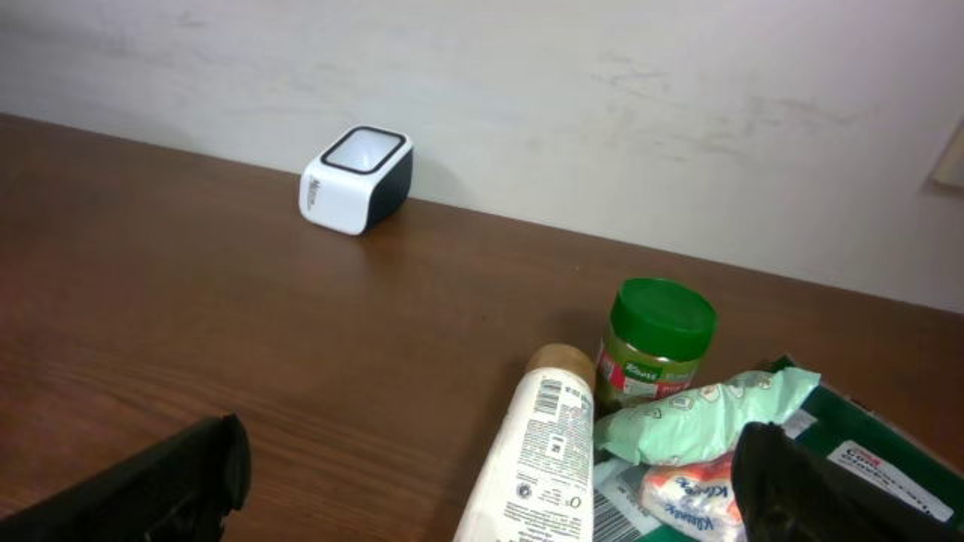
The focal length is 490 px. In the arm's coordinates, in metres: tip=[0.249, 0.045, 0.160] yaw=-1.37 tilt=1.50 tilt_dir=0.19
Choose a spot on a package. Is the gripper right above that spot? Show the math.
Package: pixel (681, 429)
Where the gripper would land: below the image
Gap right in the image ≈ 0.122 m
Gap up in the image ≈ 0.121 m
Image right, in the arm's axes = (cos(yaw), sin(yaw)) = (cos(-1.37), sin(-1.37)) = (0.199, -0.980)
Image up, in the arm's axes = (-sin(yaw), cos(yaw)) = (0.980, 0.199)
Move = gap right × image right + gap up × image up = 0.122 × (0.199, -0.980) + 0.121 × (0.980, 0.199) = (0.143, -0.095) m
Goal = tip + move = (0.249, 0.045) + (0.143, -0.095) = (0.392, -0.050) m
Distance to move = √(0.143² + (-0.095)²) = 0.172 m
Lined up (within 0.02 m)? 0.172 ≥ 0.02, so no
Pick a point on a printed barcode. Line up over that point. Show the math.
Printed barcode: pixel (607, 512)
Where the gripper would land: below the image
Gap right in the image ≈ 0.087 m
Gap up in the image ≈ 0.102 m
Image right, in the arm's axes = (cos(yaw), sin(yaw)) = (cos(-1.37), sin(-1.37)) = (0.199, -0.980)
Image up, in the arm's axes = (-sin(yaw), cos(yaw)) = (0.980, 0.199)
Move = gap right × image right + gap up × image up = 0.087 × (0.199, -0.980) + 0.102 × (0.980, 0.199) = (0.117, -0.065) m
Goal = tip + move = (0.249, 0.045) + (0.117, -0.065) = (0.366, -0.020) m
Distance to move = √(0.117² + (-0.065)²) = 0.134 m
Lined up to begin with (within 0.02 m)? 0.134 ≥ 0.02, so no
